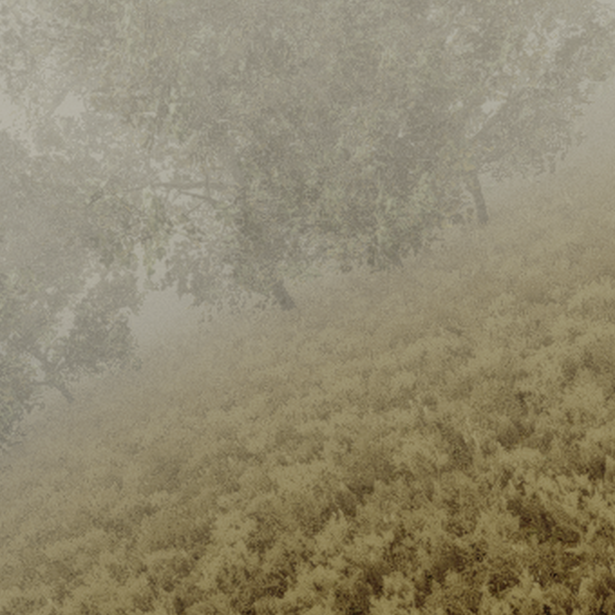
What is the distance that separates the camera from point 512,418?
682 cm

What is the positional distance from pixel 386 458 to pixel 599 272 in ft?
17.0

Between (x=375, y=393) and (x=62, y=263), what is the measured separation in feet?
55.3

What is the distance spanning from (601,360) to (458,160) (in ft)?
33.2

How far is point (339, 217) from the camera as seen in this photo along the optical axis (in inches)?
610

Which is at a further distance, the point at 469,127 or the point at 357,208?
the point at 469,127

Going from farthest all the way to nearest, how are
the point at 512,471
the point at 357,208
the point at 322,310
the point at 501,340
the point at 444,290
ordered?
1. the point at 322,310
2. the point at 357,208
3. the point at 444,290
4. the point at 501,340
5. the point at 512,471

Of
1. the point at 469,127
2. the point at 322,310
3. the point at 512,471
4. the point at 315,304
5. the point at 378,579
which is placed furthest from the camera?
the point at 469,127

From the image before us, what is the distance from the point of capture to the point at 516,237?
15155 mm

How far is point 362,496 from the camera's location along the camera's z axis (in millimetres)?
6990

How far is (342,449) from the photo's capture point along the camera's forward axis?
26.1 feet

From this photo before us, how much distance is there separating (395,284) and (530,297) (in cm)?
625

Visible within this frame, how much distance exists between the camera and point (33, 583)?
329 inches

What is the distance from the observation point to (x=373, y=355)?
11360mm

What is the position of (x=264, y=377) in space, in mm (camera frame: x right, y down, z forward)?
(-891, 1542, 12219)

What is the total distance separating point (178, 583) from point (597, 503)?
5033 mm

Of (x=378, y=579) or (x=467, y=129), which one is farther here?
(x=467, y=129)

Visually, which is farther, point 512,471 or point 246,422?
point 246,422

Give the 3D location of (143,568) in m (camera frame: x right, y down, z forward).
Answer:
(-2.20, 3.53, 7.36)

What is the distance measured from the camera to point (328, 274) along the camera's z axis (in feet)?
80.1

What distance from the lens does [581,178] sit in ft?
59.7

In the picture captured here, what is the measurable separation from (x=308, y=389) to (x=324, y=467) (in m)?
4.40

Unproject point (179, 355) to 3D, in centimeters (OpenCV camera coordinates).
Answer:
(-497, 200, 2267)
